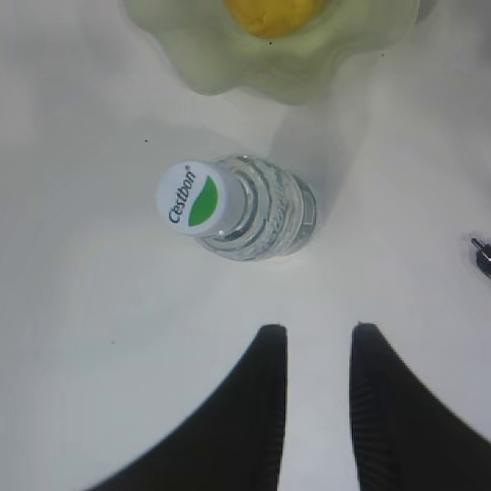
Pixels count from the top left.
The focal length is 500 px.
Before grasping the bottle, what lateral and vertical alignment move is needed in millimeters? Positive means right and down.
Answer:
[-31, -2]
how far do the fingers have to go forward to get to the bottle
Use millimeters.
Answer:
109
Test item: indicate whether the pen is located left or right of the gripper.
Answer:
right
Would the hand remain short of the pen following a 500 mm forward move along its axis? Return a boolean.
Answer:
False
